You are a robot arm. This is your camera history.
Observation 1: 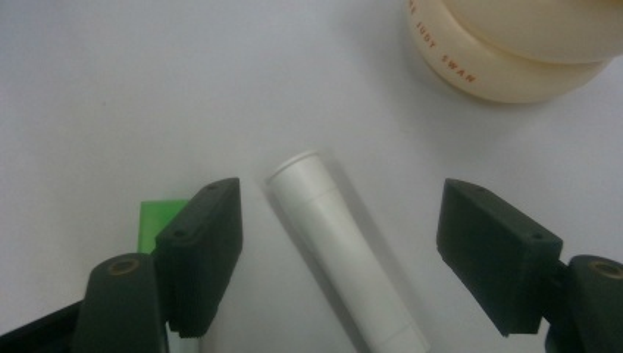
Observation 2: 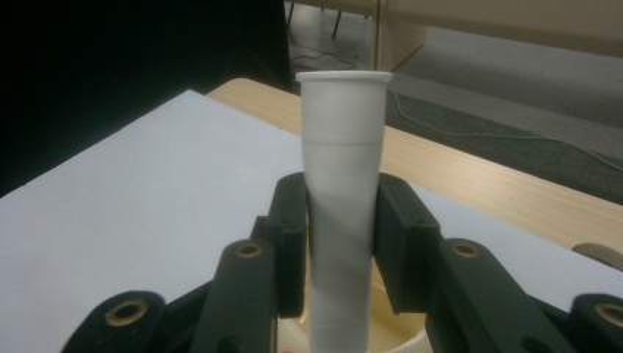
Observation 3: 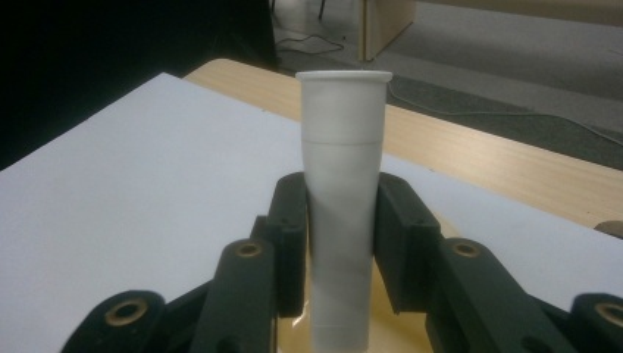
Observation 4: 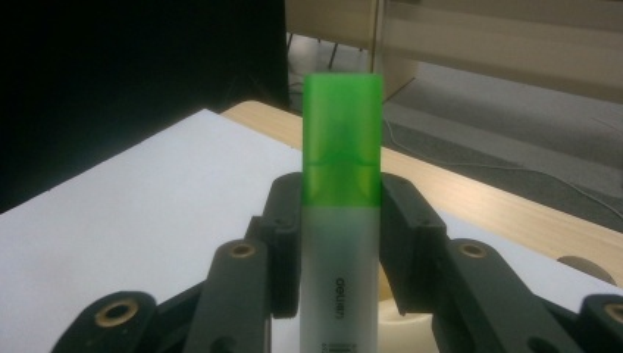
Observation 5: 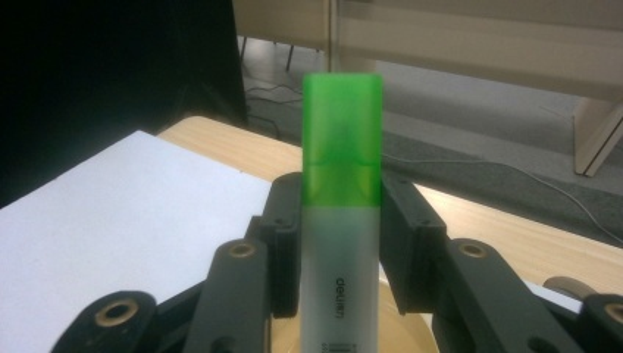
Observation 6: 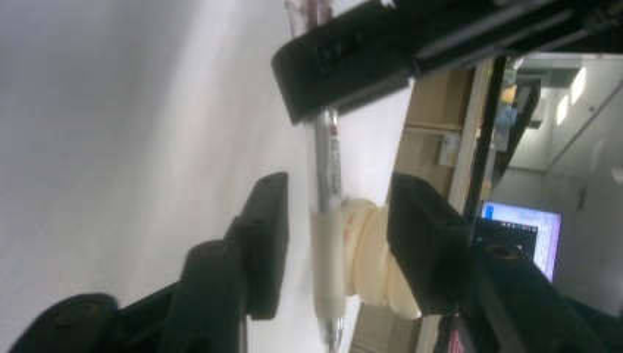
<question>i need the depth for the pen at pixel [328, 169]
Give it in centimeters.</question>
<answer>10.7 cm.</answer>
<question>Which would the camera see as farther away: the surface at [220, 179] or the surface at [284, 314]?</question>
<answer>The surface at [284, 314].</answer>
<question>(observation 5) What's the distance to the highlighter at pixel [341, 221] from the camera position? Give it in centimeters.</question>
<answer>7.9 cm.</answer>
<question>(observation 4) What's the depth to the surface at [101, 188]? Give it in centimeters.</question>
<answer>39.8 cm.</answer>
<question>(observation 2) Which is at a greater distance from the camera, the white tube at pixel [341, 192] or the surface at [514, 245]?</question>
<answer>The surface at [514, 245].</answer>
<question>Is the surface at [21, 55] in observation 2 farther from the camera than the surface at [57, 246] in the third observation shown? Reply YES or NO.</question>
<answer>YES.</answer>
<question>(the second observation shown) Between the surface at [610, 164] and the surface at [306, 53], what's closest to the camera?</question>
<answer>The surface at [610, 164].</answer>
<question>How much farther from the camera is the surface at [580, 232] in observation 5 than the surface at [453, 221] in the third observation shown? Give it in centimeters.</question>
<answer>91.8 cm.</answer>
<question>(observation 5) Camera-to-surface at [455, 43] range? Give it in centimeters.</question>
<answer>130.7 cm.</answer>
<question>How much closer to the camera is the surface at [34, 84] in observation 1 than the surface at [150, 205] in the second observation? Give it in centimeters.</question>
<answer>18.0 cm.</answer>
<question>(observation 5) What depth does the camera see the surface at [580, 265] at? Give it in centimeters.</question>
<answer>30.0 cm.</answer>
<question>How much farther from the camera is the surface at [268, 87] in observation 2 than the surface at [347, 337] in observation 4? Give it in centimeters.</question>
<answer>45.1 cm.</answer>
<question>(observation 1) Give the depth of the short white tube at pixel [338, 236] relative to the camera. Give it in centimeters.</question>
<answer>12.3 cm.</answer>
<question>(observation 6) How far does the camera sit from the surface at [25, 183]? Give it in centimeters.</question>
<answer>9.5 cm.</answer>
